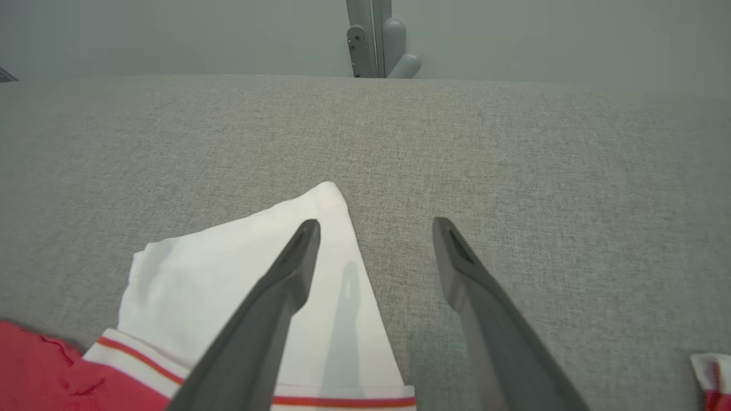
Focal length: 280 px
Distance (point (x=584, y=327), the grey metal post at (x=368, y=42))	51.3 cm
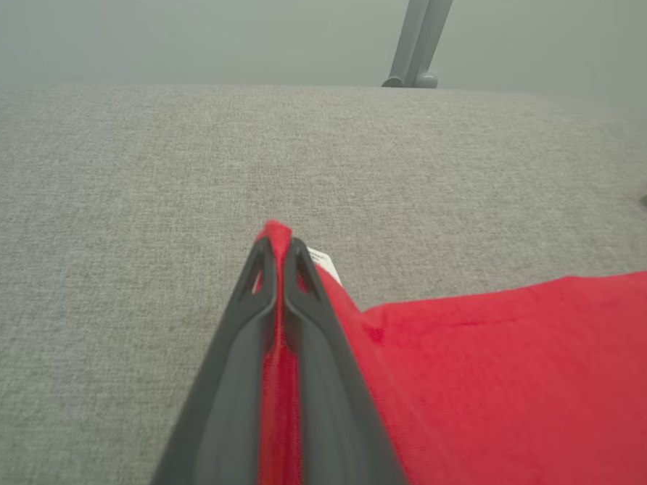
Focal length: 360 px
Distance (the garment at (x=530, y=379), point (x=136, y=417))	13.4 cm
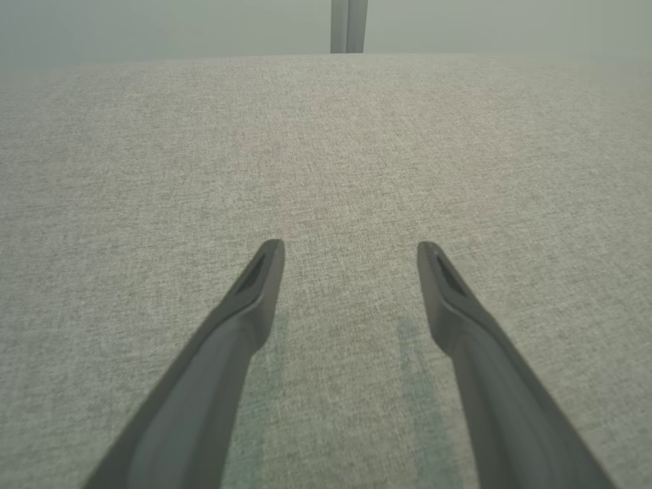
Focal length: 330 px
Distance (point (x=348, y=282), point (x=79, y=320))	10.0 cm
